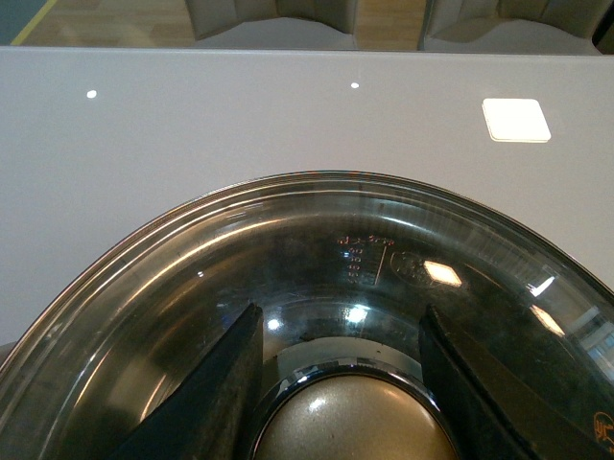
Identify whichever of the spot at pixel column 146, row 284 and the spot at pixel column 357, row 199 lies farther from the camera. spot at pixel column 357, row 199
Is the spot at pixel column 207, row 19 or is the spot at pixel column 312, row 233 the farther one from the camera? spot at pixel column 207, row 19
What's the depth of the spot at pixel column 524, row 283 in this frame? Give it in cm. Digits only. 16.9
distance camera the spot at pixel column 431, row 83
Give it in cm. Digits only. 45.0
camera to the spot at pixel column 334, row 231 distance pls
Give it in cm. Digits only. 19.2
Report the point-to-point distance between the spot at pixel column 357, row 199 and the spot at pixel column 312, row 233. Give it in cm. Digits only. 2.8
